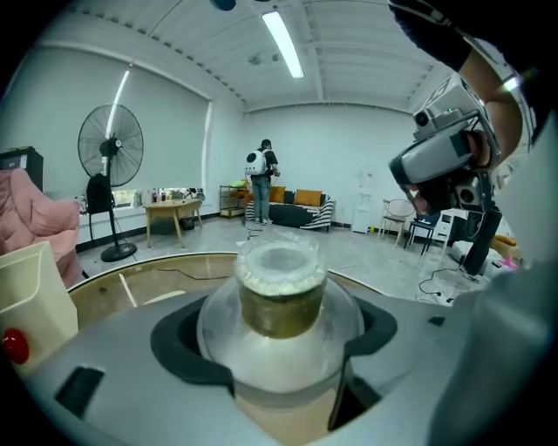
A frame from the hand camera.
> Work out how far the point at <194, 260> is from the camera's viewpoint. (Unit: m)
Roughly 0.29 m.
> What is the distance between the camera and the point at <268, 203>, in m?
Roughly 2.49 m.
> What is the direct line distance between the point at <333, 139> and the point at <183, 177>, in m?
Roughly 3.21 m.
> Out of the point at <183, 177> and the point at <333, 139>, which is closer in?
The point at <183, 177>.
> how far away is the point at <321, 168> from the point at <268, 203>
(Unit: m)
Roughly 1.45 m.
